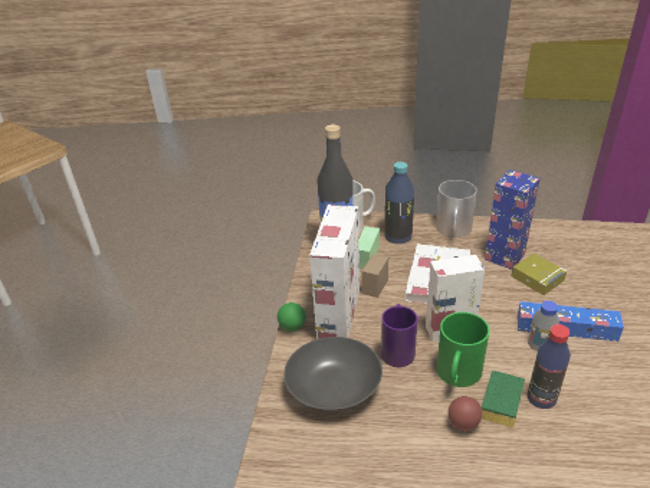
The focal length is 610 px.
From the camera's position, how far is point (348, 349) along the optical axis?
1129mm

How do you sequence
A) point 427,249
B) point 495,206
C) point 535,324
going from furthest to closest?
point 427,249
point 495,206
point 535,324

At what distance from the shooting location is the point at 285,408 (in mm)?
1056

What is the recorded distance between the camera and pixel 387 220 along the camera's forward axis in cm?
142.4

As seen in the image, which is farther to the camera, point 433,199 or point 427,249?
point 433,199

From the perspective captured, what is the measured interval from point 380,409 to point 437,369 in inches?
5.39

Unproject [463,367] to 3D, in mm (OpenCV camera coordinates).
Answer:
(246, 217, 1039)

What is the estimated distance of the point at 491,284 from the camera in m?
1.303

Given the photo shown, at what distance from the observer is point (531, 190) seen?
1246 millimetres

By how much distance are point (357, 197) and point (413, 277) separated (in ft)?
0.800

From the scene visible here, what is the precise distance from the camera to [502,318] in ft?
3.971

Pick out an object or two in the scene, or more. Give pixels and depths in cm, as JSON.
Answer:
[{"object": "box", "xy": [511, 218], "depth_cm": 127.7}, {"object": "mug", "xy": [462, 354], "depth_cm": 102.2}, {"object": "sponge", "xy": [502, 399], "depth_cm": 99.9}]

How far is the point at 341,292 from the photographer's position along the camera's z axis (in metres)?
1.106

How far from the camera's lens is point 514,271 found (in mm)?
1306

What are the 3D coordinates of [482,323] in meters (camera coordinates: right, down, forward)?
(0.284, 0.141, 1.060)

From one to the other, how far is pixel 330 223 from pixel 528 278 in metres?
0.462

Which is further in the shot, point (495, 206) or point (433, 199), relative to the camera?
point (433, 199)

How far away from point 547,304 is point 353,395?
1.300ft
